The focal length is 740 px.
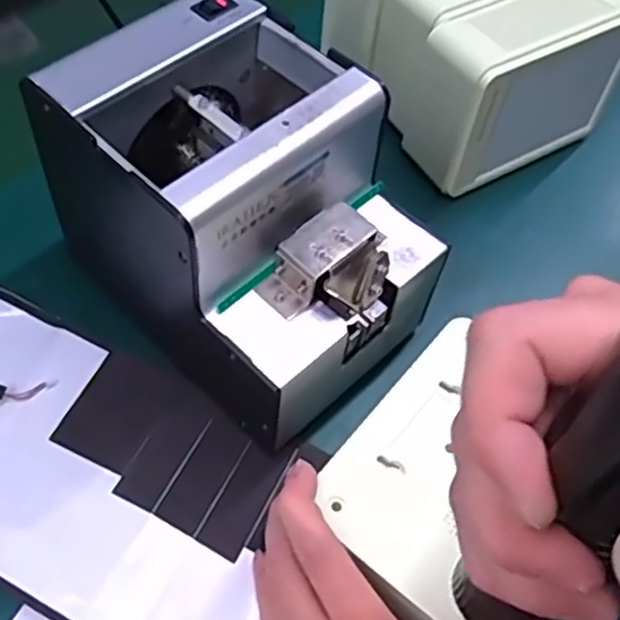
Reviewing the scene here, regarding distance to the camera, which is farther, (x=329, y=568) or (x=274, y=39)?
(x=274, y=39)

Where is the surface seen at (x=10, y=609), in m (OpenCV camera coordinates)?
(-0.141, 0.141, 0.336)

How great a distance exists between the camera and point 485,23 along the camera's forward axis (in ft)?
1.484

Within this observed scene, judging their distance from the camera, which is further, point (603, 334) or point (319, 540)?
point (319, 540)

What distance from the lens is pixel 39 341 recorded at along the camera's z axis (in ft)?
1.375

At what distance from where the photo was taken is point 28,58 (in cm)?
58.4

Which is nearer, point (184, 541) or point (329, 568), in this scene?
point (329, 568)

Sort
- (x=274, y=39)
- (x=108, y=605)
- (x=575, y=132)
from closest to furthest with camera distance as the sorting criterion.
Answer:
(x=108, y=605) → (x=274, y=39) → (x=575, y=132)

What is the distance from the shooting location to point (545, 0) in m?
0.468

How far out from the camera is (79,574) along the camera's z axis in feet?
1.139

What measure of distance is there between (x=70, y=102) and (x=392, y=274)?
0.571ft

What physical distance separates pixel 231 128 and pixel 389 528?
0.650 feet

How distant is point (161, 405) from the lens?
0.400 metres

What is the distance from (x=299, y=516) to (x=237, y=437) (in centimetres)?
8.6

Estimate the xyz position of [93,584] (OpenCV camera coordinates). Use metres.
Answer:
(-0.104, 0.132, 0.345)

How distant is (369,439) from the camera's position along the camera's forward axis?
1.158 feet

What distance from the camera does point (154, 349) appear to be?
0.417 metres

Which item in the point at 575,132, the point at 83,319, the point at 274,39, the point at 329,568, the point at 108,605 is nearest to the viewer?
the point at 329,568

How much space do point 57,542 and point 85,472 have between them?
0.038 m

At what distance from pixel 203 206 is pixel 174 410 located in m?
0.138

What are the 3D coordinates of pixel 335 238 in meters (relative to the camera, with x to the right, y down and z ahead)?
(0.012, -0.034, 0.351)

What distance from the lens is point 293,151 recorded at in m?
0.329

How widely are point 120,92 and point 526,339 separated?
0.245 metres
